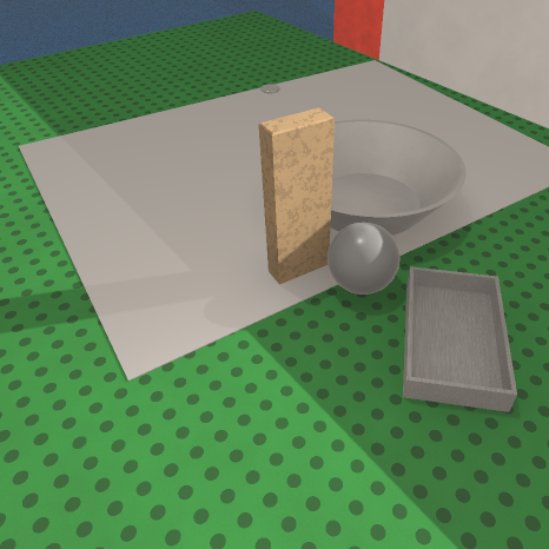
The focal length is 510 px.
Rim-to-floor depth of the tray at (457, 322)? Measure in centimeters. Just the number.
1.2
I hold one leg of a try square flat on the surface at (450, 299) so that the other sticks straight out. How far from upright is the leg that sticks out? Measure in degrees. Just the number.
0
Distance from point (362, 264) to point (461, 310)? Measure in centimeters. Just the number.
6.8
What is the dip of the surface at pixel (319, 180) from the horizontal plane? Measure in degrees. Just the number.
90
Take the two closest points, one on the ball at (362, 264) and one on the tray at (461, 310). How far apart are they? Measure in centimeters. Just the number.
0.8
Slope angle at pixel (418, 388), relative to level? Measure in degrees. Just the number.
89
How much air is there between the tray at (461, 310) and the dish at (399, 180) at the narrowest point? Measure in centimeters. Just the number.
3.1
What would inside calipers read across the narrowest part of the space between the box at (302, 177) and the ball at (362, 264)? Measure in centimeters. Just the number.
0.5
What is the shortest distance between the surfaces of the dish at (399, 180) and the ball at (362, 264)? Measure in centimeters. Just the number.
0.5
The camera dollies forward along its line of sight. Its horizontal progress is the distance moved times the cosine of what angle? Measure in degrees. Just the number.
43
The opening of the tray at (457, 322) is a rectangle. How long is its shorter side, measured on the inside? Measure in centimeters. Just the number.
4.8
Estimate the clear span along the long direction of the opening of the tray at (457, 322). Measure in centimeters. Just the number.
7.9
